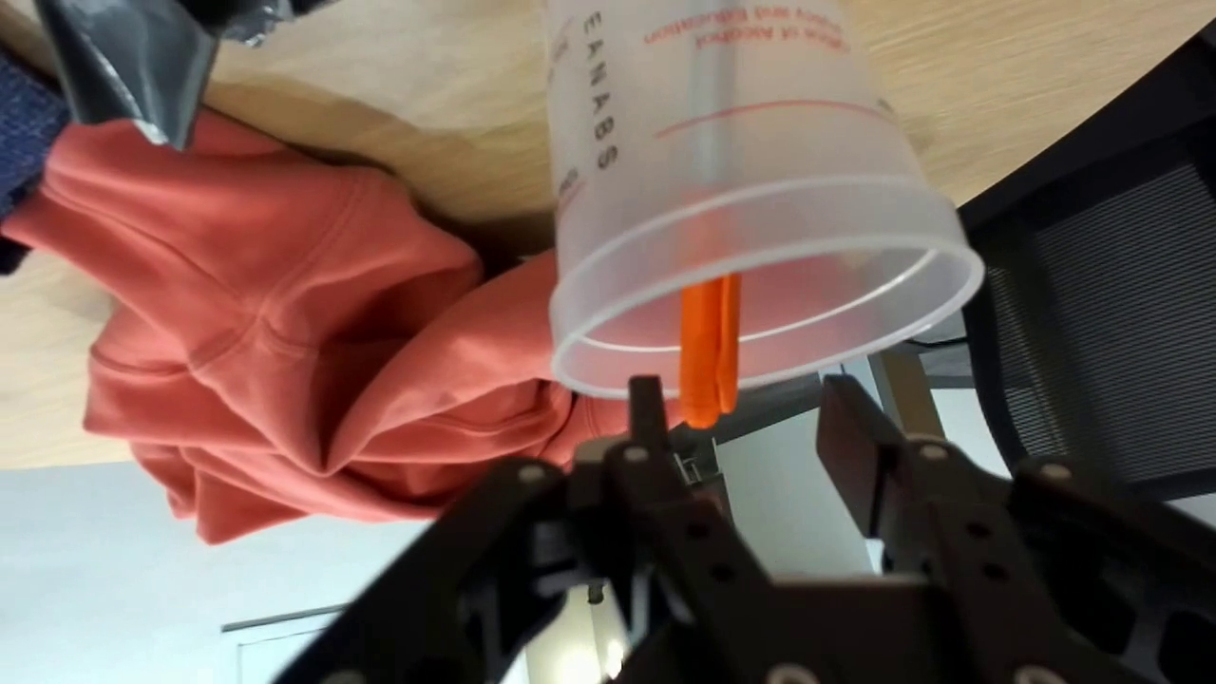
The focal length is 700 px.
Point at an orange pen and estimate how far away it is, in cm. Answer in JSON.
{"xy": [706, 352], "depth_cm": 16.3}
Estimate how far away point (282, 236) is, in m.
0.243
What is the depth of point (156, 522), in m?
2.102
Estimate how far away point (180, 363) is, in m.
0.312
